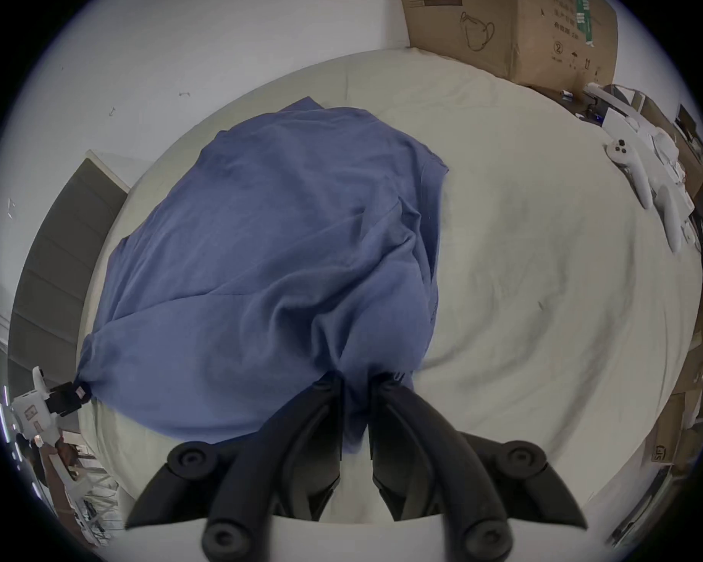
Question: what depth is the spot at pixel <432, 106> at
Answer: about 214 millimeters

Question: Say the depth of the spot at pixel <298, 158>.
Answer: about 199 millimeters

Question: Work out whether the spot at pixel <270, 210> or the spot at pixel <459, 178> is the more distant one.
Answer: the spot at pixel <270, 210>

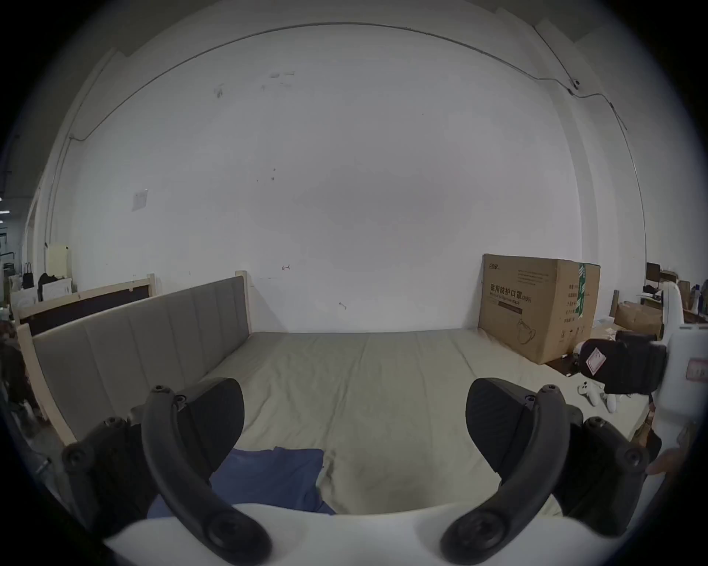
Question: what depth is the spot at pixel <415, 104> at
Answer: about 1025 millimeters

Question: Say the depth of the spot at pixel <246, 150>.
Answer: about 1043 millimeters

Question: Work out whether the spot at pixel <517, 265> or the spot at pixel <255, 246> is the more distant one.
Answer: the spot at pixel <255, 246>

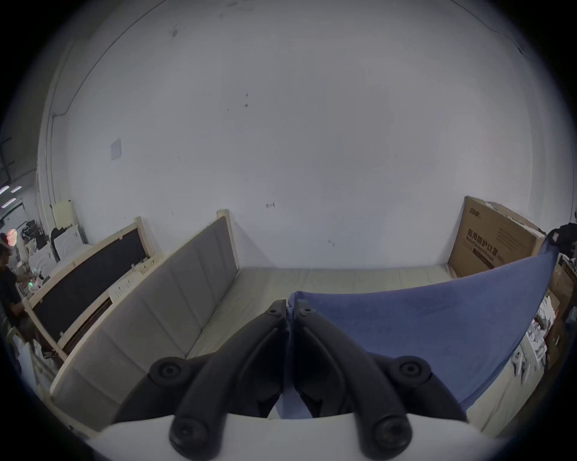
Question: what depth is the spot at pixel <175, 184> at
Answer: about 911 millimeters

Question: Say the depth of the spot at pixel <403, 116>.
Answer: about 591 millimeters

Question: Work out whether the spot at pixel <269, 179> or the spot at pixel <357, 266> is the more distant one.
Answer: the spot at pixel <357, 266>

